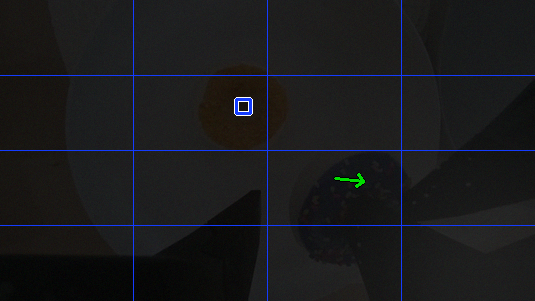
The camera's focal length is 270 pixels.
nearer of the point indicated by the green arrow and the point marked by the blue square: the point indicated by the green arrow
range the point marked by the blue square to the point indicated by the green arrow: 7.0 cm
